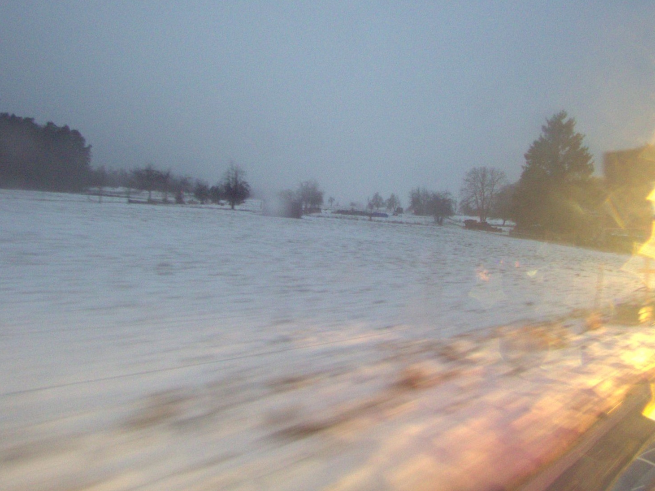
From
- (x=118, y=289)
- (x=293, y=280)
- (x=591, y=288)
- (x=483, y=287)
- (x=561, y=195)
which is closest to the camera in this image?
(x=118, y=289)

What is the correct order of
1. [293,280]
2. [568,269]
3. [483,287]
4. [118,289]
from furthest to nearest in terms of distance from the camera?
[568,269] > [483,287] > [293,280] > [118,289]

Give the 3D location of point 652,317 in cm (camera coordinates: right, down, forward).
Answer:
(608, 130, 890)

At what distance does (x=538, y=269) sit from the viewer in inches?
858

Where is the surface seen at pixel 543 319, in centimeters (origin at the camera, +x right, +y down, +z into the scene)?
(426, 140, 924)

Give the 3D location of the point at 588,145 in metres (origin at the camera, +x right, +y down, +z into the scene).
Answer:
(36.13, -13.38, 64.77)

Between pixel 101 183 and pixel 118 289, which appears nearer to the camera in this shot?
pixel 118 289

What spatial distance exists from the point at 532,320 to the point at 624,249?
41.9 metres

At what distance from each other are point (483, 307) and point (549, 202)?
61934 millimetres

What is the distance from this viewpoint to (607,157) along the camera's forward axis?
10.1 meters

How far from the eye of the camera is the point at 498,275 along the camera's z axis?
17.1 m

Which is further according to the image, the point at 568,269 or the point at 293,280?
the point at 568,269

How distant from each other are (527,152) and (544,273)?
56.3 meters

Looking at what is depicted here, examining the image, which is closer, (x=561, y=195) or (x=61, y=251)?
(x=61, y=251)

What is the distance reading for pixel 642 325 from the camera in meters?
8.50

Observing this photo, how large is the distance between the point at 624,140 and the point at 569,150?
2462 inches

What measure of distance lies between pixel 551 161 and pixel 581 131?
5.84m

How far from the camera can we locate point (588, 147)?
213 ft

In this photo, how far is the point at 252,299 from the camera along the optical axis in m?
8.70

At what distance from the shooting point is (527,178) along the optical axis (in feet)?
223

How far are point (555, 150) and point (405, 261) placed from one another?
57146mm

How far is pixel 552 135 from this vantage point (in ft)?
224

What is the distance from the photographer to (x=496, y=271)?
18.8m
